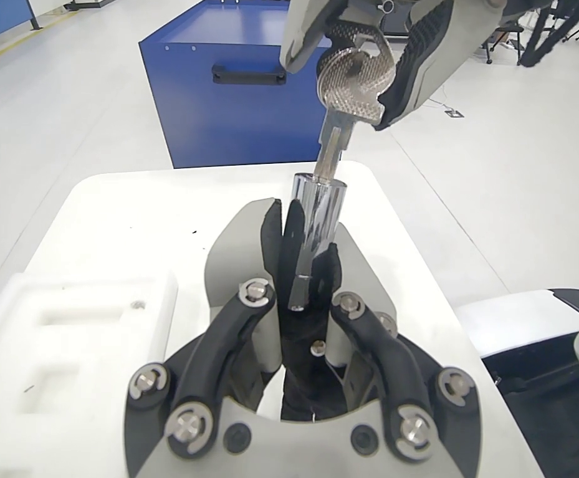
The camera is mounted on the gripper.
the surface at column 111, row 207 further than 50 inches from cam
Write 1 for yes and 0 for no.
0
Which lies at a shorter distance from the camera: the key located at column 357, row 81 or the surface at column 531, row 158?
The key located at column 357, row 81
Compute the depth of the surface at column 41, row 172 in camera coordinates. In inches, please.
64.0 inches
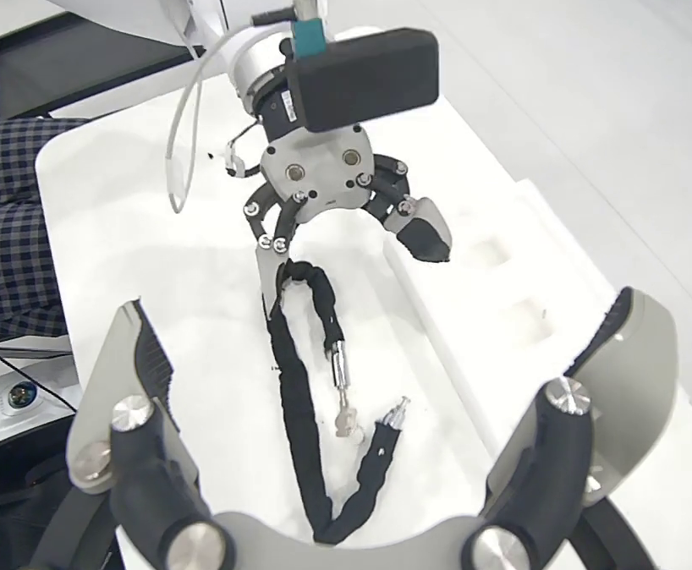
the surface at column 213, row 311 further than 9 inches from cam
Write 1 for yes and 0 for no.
1
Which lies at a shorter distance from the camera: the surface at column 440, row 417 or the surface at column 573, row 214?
The surface at column 440, row 417
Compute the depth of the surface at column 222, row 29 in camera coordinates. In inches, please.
10.3 inches
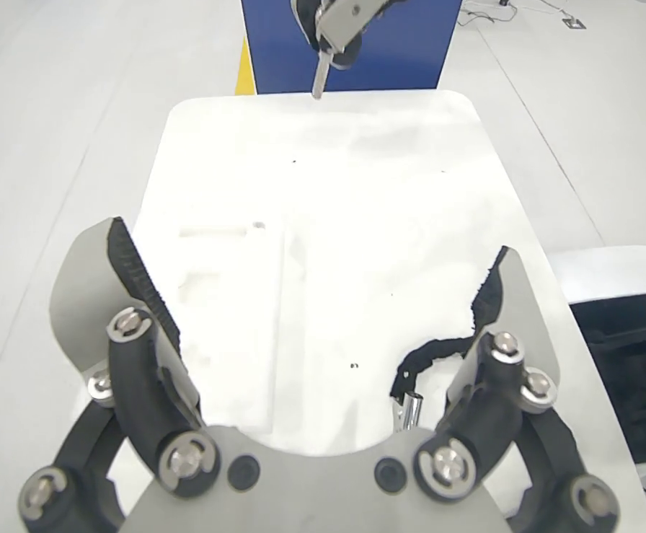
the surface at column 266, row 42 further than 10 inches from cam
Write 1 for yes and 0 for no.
1
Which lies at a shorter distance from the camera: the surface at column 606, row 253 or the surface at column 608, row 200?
The surface at column 606, row 253
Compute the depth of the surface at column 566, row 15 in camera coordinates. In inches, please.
81.2 inches
